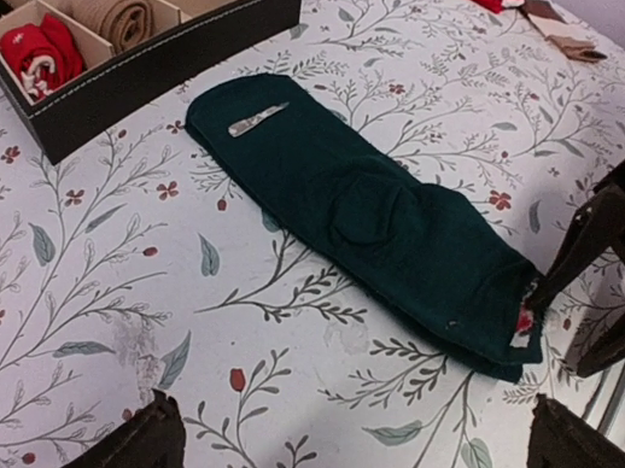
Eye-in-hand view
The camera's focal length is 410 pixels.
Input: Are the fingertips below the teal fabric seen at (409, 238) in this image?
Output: yes
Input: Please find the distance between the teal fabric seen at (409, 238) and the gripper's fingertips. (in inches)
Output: around 5 inches
